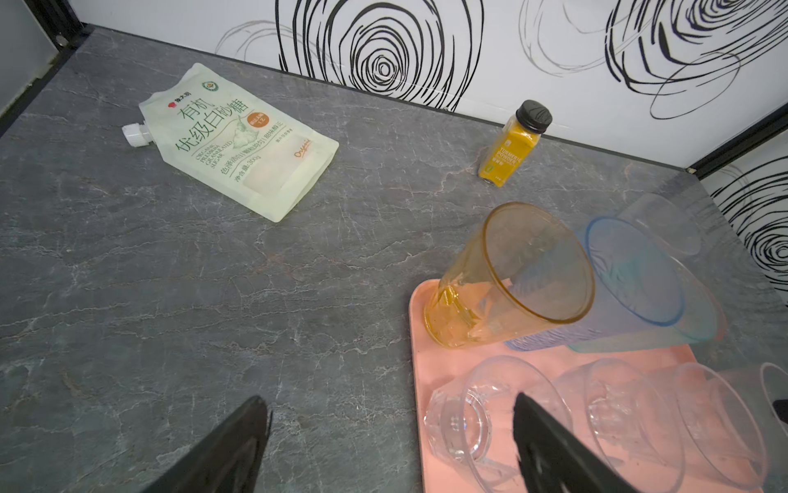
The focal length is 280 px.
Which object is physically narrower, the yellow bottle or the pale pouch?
The yellow bottle
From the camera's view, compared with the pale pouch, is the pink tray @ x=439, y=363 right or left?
Right
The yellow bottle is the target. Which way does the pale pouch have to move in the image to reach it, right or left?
Right
